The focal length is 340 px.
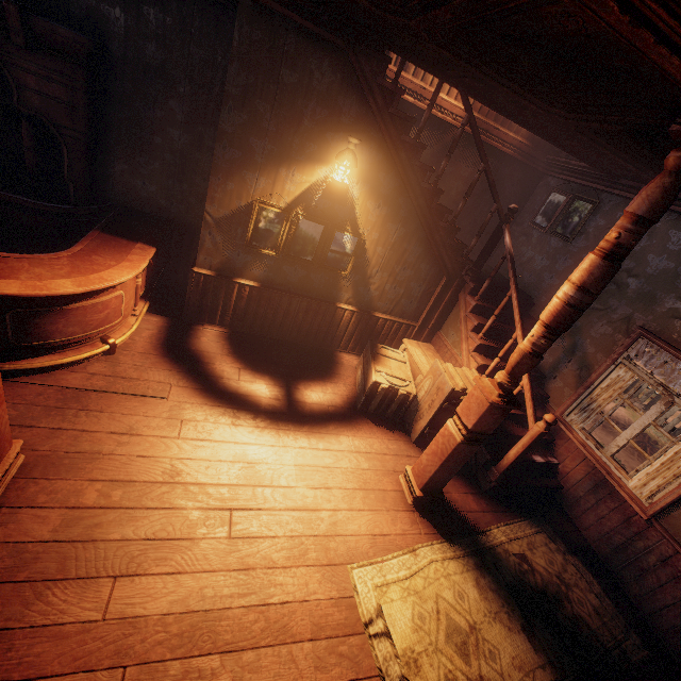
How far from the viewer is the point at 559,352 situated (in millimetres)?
5289

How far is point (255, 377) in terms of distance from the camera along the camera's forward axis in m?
4.62

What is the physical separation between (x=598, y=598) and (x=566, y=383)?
2.63m

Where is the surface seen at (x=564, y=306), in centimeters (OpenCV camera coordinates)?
(176, -26, 268)

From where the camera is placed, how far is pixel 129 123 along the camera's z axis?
4.62 meters

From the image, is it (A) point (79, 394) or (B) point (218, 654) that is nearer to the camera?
(B) point (218, 654)

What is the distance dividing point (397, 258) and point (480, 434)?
286 cm

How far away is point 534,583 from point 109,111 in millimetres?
7622

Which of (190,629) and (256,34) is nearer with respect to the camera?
(190,629)

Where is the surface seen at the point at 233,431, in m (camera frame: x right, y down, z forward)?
(-1.19, 1.01, 3.77)

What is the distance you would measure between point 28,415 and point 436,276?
17.3 ft

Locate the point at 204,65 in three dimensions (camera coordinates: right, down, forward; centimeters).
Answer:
(-176, -358, 443)

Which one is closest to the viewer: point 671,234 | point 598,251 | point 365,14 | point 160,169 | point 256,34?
point 598,251

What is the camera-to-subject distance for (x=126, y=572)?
8.03 ft

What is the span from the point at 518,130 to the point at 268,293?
4890mm

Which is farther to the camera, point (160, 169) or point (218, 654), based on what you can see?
point (160, 169)

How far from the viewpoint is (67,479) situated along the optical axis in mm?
2793

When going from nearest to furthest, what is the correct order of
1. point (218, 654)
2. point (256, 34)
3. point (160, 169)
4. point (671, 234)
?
point (218, 654), point (256, 34), point (671, 234), point (160, 169)

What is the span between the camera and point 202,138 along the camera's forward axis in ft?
16.0

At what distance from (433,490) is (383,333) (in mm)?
2755

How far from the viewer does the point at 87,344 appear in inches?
150

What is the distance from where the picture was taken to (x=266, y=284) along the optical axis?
4984 millimetres

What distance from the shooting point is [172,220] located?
5371 millimetres
